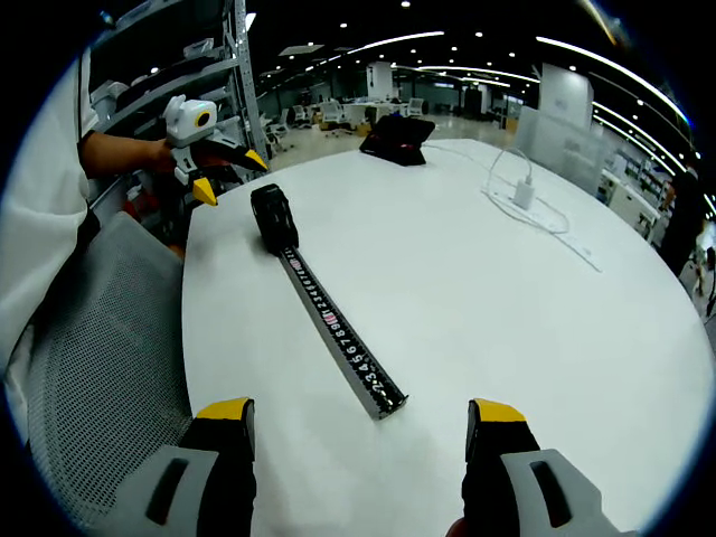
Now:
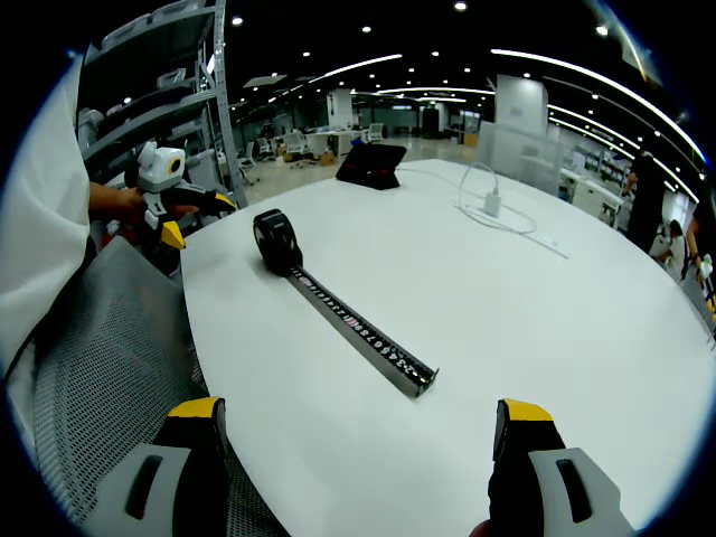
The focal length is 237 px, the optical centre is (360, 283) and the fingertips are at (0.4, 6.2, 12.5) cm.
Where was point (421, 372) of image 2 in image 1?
[390, 393]
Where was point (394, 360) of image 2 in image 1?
[364, 372]
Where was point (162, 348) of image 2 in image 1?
[156, 324]
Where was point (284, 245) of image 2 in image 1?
[276, 224]
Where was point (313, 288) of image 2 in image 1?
[301, 272]
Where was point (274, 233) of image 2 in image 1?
[270, 209]
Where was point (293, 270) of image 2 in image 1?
[287, 250]
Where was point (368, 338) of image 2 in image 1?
[342, 341]
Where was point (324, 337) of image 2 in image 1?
[301, 331]
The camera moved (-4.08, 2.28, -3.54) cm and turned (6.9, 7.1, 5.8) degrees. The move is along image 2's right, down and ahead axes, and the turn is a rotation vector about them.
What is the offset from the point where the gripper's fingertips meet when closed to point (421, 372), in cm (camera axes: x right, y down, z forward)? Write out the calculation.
Same point in image 1: (390, 393)
Lens distortion: small
With the camera's turn undone = (390, 393) rotated by (-6.9, -7.1, -5.8) degrees = (375, 426)
Parallax in y = 426 − 372 = 54 px
Pixels from centre = 426 − 283 = 143 px
Depth = (focal length × move down − pixels from centre × move ahead) ÷ parallax = (237 × 2.28 − 143 × (-3.54)) ÷ 54 = (540.36 − (-506.22)) ÷ 54 = 1046.58 ÷ 54 = 19.4 cm
Right of the camera ≈ 5.3 cm
Down from the camera ≈ 7.9 cm
Offset = (right, down, depth) − fingertips = (5.3, 7.9, 19.4) − (0.4, 6.2, 12.5) = (4.9, 1.7, 6.9) cm
Between the fingers? no
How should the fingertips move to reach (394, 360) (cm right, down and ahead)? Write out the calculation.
Same point in image 1: (364, 372)
Lens distortion: small
With the camera's turn undone = (364, 372) rotated by (-6.9, -7.1, -5.8) degrees = (345, 407)
Parallax in x = 345 − 394 = -49 px
Pixels from centre = 345 − 360 = -15 px
Depth = (focal length × move right − pixels from centre × move ahead) ÷ parallax = (237 × (-4.08) − (-15) × (-3.54)) ÷ (-49) = (-966.96 − 53.1) ÷ (-49) = -1020.06 ÷ (-49) = 20.8 cm
Right of the camera ≈ 3.1 cm
Down from the camera ≈ 7.1 cm
Offset = (right, down, depth) − fingertips = (3.1, 7.1, 20.8) − (0.4, 6.2, 12.5) = (2.7, 0.9, 8.3) cm
Between the fingers? no
